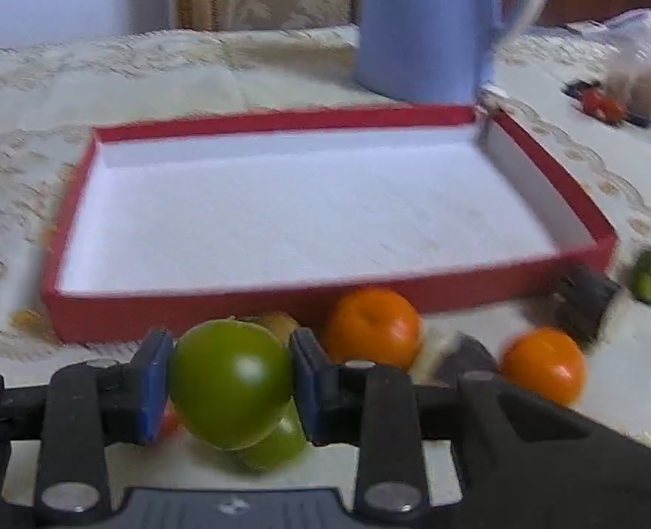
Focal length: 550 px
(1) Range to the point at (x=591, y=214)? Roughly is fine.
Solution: I'd estimate 32cm.
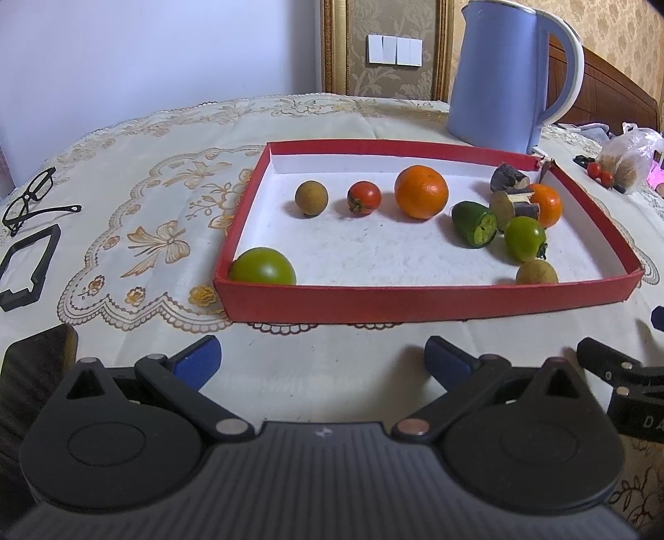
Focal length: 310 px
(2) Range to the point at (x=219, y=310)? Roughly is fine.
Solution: I'd estimate 17cm.
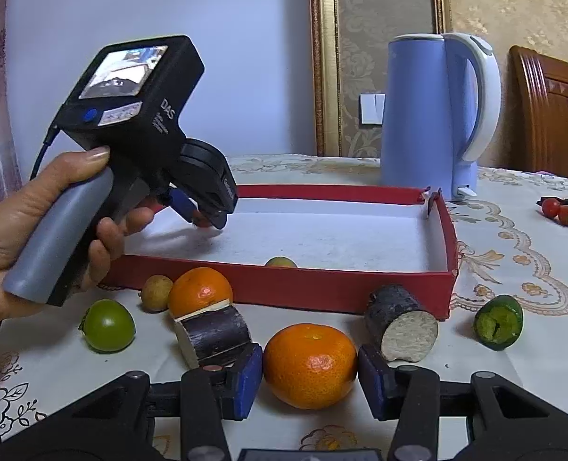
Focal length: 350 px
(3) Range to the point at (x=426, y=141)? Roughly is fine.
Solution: I'd estimate 42cm.
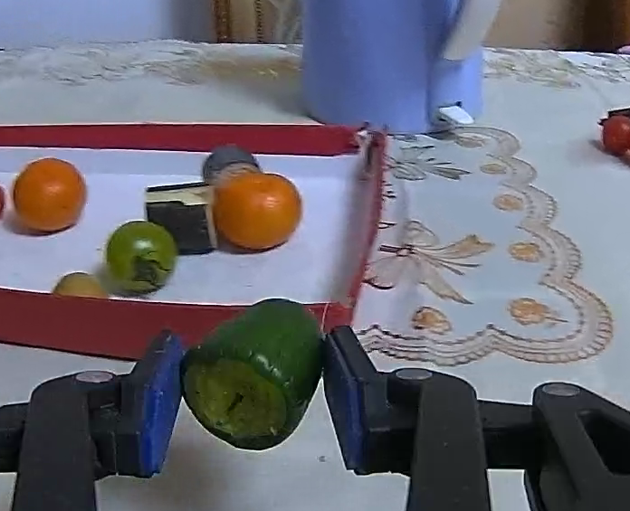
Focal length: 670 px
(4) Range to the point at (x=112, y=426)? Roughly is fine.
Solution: I'd estimate 9cm.
